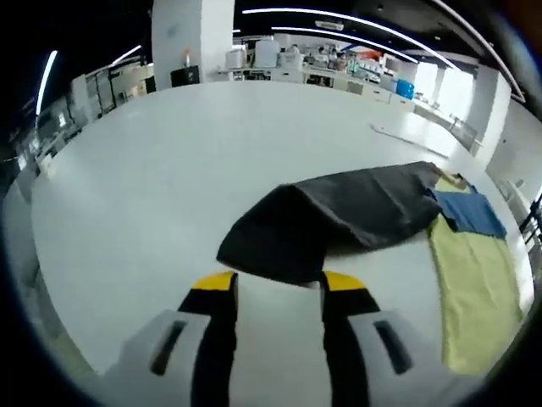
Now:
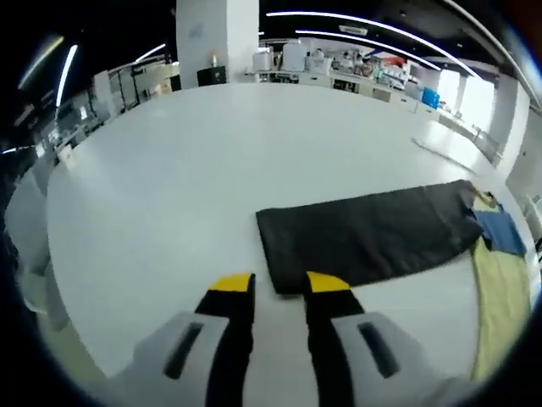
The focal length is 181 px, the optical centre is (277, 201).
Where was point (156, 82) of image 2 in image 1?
[132, 84]
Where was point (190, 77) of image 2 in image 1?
[164, 78]
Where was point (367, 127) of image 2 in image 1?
[323, 117]
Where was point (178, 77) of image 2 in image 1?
[152, 79]
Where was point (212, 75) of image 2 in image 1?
[186, 75]
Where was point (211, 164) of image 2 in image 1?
[166, 161]
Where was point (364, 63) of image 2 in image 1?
[338, 57]
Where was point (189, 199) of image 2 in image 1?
[144, 192]
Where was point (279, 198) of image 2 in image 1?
[214, 185]
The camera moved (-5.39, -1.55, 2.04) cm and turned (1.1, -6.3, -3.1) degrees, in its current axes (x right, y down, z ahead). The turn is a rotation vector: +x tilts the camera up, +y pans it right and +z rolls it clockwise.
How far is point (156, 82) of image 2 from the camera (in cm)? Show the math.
Match in image 1: (132, 84)
Lens distortion: too large to triangulate
Depth ≈ 271.5 cm
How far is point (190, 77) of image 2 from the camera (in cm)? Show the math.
Match in image 1: (164, 78)
Lens distortion: too large to triangulate
Depth ≈ 166.7 cm
